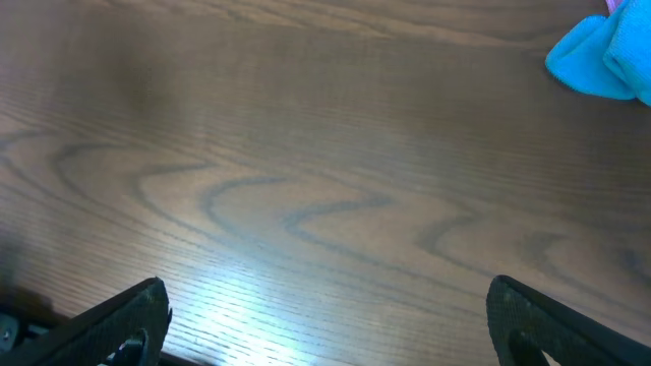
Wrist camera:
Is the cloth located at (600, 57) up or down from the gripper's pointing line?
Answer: Shift up.
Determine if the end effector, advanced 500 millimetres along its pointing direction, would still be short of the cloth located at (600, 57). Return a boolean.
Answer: False
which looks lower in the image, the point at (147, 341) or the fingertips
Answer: The point at (147, 341) is lower in the image.
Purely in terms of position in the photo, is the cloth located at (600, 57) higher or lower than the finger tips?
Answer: The cloth located at (600, 57) is higher in the photo.
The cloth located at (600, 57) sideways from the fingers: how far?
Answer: About 0.252 metres to the right.
